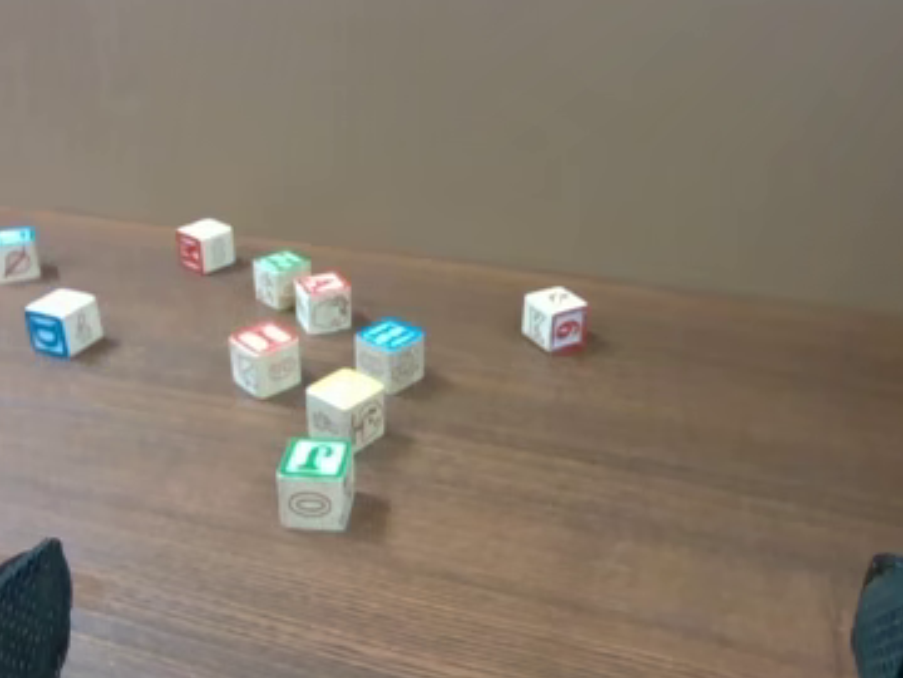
The horizontal offset in the image from the tool tip to the red-faced cube located at column 553, row 307 is 54mm right.
From the end effector fingertips to the yellow-faced cube located at column 347, row 395 it is 327mm.
The approach-axis offset between the TCP and the red-faced cube located at column 553, row 307 is 397mm.
